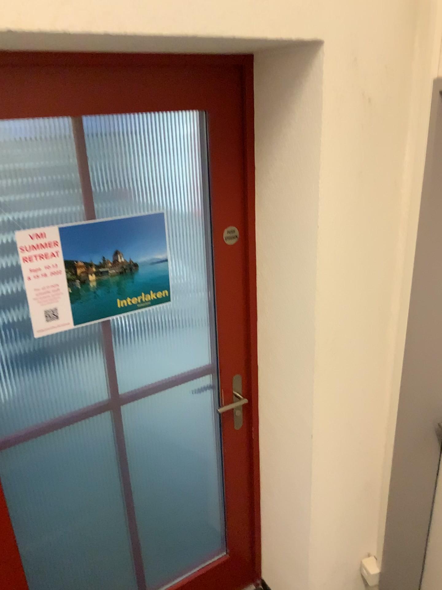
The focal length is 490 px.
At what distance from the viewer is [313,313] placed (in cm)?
144

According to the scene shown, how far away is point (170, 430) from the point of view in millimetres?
1717

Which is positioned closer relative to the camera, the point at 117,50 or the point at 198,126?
the point at 117,50

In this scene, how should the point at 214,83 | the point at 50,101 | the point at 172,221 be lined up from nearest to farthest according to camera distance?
1. the point at 50,101
2. the point at 214,83
3. the point at 172,221

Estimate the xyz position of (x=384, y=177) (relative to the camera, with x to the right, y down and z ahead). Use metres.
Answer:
(0.47, -0.32, 1.41)

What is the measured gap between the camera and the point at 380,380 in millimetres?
1653

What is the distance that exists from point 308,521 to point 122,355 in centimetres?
147

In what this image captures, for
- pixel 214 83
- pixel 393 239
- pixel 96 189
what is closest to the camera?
pixel 214 83

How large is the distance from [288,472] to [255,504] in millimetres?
386

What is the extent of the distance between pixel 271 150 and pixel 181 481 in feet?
3.98

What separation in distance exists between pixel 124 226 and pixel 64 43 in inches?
20.0

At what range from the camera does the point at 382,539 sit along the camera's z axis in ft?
5.95

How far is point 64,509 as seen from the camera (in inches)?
61.5

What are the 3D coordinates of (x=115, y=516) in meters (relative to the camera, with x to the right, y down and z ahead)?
(-0.36, 0.77, 1.66)

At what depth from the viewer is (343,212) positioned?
1365mm

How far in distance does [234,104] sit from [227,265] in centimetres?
49

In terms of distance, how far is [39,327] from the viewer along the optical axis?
1.35 m

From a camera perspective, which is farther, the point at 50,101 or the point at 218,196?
the point at 218,196

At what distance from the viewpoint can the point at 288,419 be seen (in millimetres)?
1653

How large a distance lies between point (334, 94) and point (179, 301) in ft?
2.95

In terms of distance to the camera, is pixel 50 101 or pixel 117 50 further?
pixel 50 101

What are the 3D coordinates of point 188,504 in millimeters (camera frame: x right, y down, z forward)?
(-118, 818, 1857)

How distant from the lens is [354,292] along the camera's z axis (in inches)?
58.7
